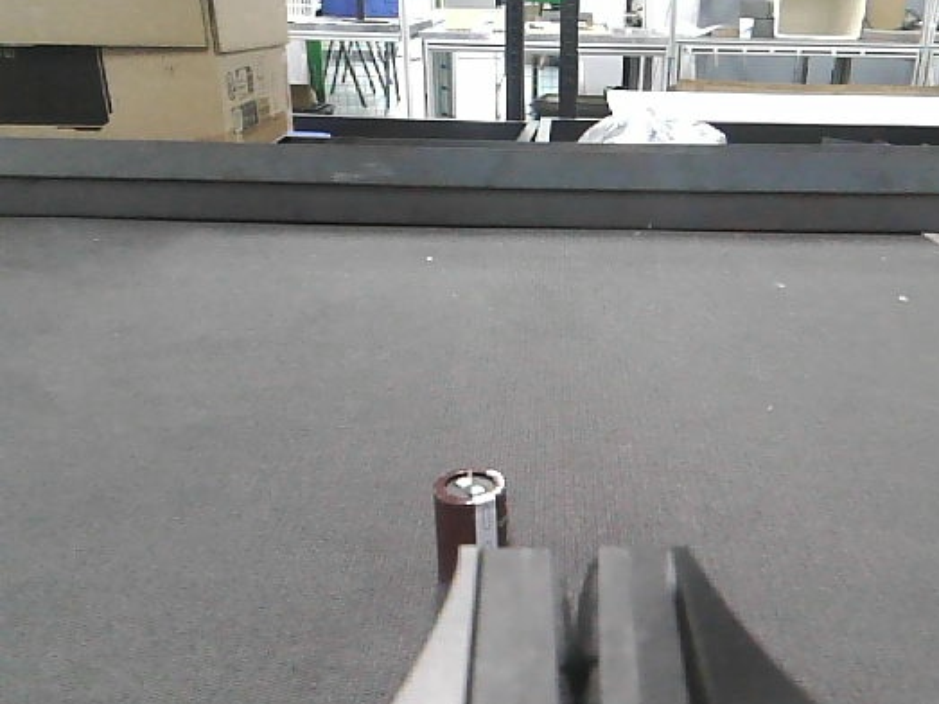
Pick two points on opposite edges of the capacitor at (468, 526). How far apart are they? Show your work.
Physical size: about 2.9 cm
Edges: (434, 528), (506, 524)
Size in pixels = sqrt((506 - 434)^2 + (528 - 524)^2) = 72 px
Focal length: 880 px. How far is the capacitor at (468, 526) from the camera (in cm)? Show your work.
Depth = focal length * physical size / size in pixels = 880 * 2.9 / 72 = 35.4 cm
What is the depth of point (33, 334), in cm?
60.7
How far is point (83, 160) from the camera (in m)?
0.858
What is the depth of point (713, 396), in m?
0.536
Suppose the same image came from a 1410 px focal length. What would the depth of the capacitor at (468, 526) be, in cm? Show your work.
Depth = focal length * physical size / size in pixels = 1410 * 2.9 / 72 = 56.8 cm
